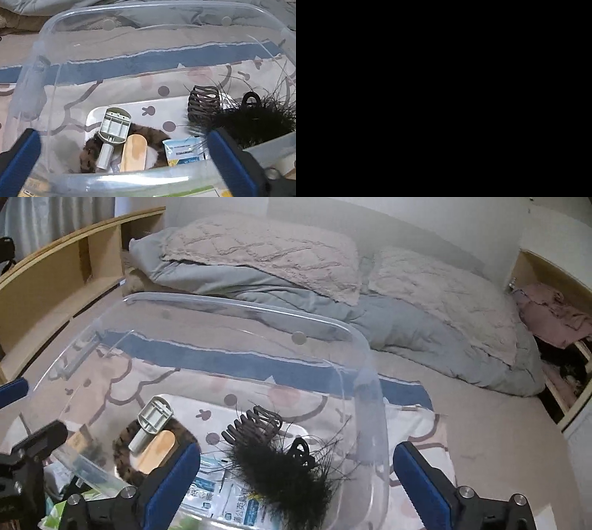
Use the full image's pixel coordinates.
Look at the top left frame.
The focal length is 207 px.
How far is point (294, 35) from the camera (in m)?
0.239
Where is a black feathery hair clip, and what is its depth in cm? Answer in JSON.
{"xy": [255, 121], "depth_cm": 26.6}
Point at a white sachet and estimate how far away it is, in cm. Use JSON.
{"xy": [183, 149], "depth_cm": 30.7}
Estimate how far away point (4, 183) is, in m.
0.065
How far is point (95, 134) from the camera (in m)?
0.343
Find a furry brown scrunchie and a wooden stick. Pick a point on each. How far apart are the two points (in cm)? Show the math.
Furry brown scrunchie: pixel (91, 153), depth ≈ 31.9 cm
Wooden stick: pixel (133, 153), depth ≈ 31.3 cm
Offset across the image ≈ 6.9 cm
Depth offset = 31.9 − 31.3 = 0.6 cm
Straight-line distance = √(offset across the image² + depth offset²) = √(6.9² + 0.6²) = 6.9 cm
